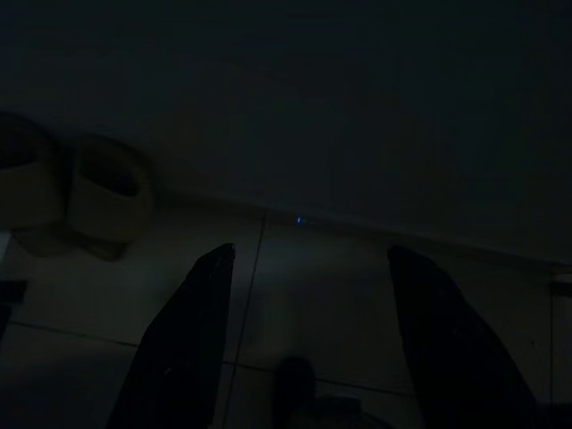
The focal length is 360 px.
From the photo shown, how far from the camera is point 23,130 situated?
0.430 m

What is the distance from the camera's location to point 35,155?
0.433m

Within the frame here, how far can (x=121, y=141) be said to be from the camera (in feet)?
1.504

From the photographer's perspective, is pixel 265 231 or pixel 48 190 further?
pixel 265 231

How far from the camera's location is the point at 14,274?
1.926 feet

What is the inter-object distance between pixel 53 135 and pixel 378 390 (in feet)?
1.982

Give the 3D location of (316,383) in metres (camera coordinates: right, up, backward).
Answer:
(0.053, -0.271, -0.578)

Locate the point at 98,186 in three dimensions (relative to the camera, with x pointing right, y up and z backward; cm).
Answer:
(-23.3, 3.8, -44.9)

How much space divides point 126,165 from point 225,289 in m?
0.420

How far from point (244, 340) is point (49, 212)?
34.2 centimetres

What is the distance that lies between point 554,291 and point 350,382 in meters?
0.417

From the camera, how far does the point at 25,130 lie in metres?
0.430

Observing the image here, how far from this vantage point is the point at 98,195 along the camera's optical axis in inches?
17.81

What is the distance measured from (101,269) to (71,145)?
232mm

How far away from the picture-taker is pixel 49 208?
1.542ft

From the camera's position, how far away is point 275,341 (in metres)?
0.588

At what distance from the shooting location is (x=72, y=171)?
480mm

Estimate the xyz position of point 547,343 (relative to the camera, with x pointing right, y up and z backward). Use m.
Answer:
(0.469, -0.226, -0.629)

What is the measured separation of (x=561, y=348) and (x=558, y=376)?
49 millimetres
